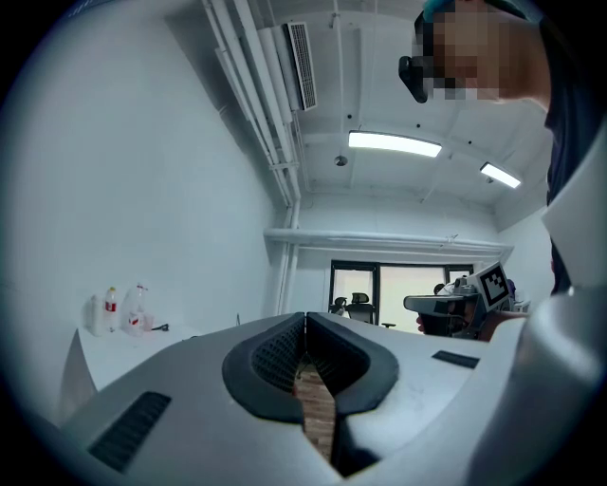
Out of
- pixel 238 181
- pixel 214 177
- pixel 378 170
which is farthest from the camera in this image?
pixel 378 170

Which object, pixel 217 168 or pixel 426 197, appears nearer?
pixel 217 168

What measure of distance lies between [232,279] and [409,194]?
12.504ft

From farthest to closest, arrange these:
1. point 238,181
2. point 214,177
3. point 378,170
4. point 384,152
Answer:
point 378,170
point 384,152
point 238,181
point 214,177

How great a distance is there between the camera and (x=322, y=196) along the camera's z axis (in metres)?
2.912

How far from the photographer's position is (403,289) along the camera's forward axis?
2511mm

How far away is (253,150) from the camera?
1.837 metres

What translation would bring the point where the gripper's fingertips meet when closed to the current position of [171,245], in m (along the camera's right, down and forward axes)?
(-0.996, -0.036, 0.720)

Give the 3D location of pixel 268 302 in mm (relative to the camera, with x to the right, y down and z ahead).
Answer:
(-659, 1084, 2458)

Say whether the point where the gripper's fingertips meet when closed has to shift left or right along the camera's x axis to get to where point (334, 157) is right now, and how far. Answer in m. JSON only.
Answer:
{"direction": "right", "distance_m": 0.529}

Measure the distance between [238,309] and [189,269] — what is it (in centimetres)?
98.2

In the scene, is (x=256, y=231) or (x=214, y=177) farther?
(x=256, y=231)

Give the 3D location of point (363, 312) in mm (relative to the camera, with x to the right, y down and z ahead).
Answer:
(984, 1171, 2163)

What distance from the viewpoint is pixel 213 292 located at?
1.285 m

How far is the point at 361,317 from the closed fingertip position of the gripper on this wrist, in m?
2.492

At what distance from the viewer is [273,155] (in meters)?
1.732

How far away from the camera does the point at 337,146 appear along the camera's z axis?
215.6 centimetres

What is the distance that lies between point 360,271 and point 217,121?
3.227 m

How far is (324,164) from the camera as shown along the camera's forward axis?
2.550 meters

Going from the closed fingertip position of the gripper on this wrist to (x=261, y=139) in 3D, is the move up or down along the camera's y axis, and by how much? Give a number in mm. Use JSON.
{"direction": "up", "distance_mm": 1322}

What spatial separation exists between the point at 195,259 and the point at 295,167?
1781mm

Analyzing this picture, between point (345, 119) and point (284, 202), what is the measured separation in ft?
6.384

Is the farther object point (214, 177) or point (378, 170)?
point (378, 170)

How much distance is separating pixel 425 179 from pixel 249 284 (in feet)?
12.796

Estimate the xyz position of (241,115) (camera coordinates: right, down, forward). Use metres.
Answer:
(-0.825, -1.660, 1.397)

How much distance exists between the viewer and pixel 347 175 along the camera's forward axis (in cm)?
271.5

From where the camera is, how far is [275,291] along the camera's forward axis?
95.22 inches
